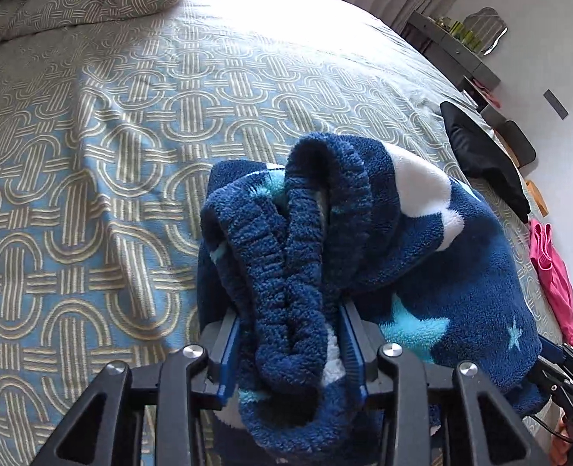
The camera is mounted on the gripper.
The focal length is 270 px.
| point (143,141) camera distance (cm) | 20.6 |
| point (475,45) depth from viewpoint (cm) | 149.5 |
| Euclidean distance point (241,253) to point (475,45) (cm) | 281.9 |
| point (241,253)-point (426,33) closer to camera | point (241,253) |
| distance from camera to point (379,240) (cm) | 12.2 |
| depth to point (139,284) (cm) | 15.1 |
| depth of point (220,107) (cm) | 25.7 |
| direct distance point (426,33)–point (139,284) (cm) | 277.3 |
